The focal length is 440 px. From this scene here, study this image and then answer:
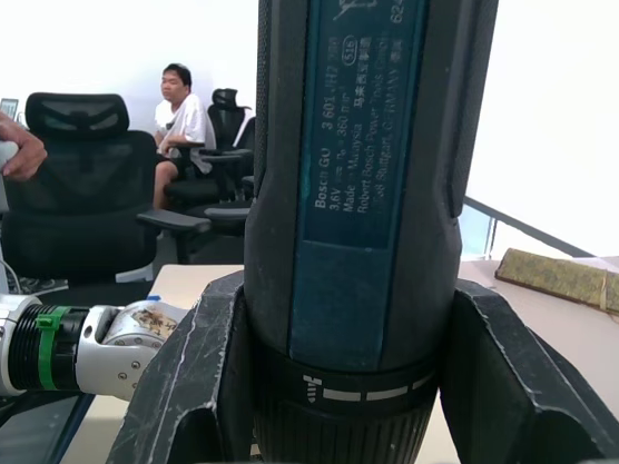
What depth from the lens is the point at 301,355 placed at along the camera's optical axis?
0.070 meters

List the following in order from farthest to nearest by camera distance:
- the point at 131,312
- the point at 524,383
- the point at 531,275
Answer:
the point at 531,275, the point at 131,312, the point at 524,383

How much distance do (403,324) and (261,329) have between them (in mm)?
24

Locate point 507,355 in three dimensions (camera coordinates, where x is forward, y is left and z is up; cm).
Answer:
(6.2, -2.8, -1.8)

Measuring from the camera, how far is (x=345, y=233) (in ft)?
0.208

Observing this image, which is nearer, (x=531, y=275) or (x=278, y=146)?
(x=278, y=146)

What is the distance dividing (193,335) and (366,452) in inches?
1.48

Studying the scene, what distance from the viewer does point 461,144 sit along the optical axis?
64 mm

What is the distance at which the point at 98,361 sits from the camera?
0.270 meters

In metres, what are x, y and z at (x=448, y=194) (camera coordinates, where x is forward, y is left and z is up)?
(0.065, -0.021, 0.006)

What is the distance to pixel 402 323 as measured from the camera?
0.223ft

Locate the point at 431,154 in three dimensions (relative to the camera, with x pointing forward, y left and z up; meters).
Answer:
(0.061, -0.017, 0.011)

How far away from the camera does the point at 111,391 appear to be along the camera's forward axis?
282mm

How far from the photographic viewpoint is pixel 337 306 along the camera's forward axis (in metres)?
0.067

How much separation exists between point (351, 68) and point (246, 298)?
4.2 cm

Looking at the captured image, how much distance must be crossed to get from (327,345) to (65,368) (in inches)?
10.56

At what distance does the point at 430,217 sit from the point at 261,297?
3.0 centimetres

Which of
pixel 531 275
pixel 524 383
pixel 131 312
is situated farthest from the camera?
pixel 531 275

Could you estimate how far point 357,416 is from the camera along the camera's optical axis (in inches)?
2.88

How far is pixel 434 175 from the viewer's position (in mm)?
62

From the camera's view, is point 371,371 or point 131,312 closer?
point 371,371

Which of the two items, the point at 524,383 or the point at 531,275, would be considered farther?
the point at 531,275

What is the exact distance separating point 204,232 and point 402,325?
1.109 meters
